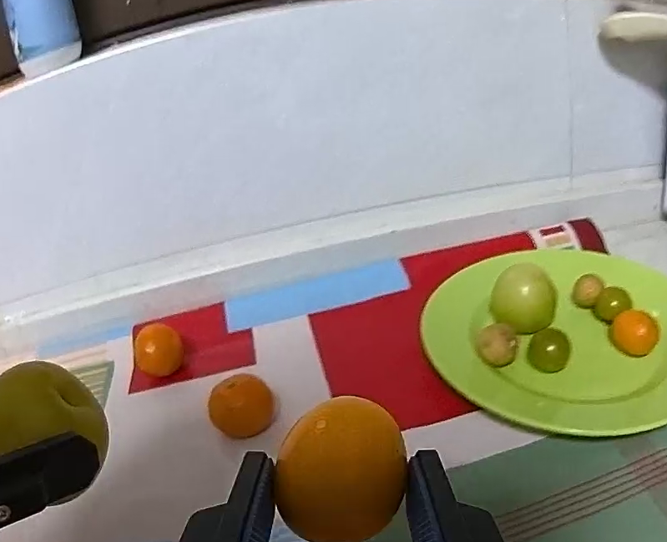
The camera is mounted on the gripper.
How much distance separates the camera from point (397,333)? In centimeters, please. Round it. 38cm
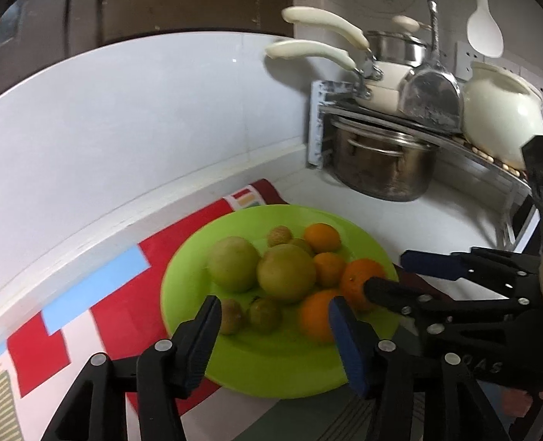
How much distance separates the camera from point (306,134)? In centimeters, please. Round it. 43cm
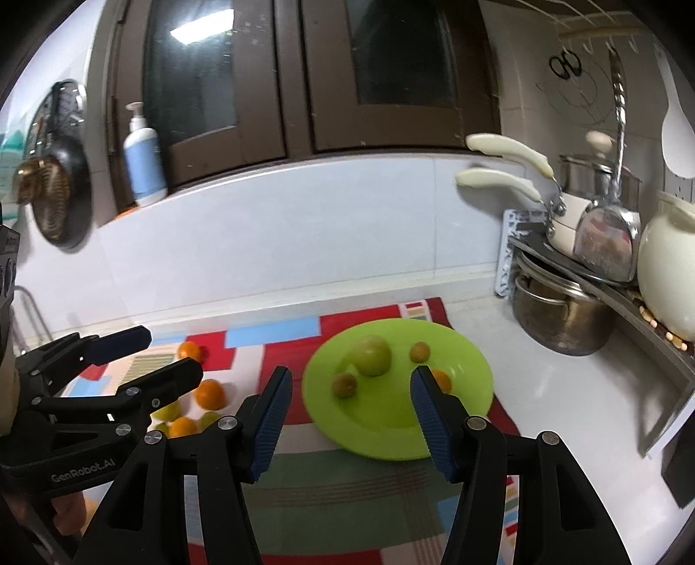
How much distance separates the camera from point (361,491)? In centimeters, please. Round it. 20cm
